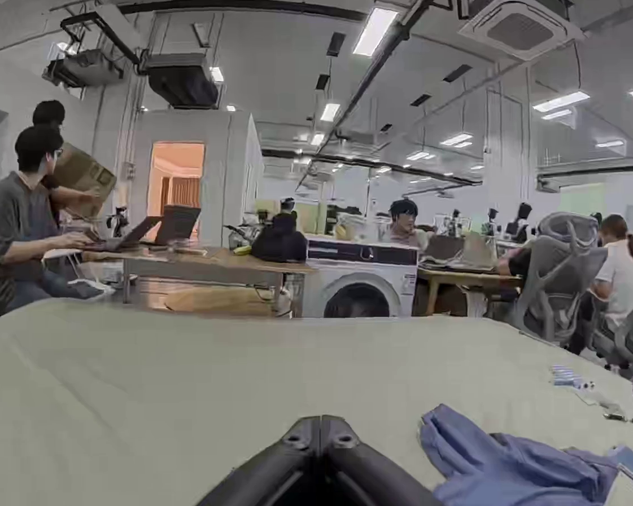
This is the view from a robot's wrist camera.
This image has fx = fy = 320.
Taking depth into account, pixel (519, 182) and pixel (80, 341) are 296 in apart.
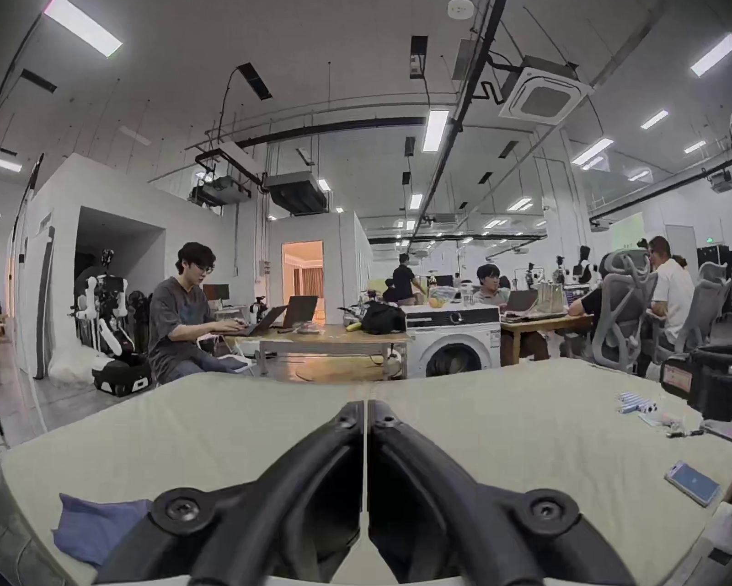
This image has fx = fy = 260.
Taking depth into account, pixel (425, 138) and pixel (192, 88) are 189 in apart.
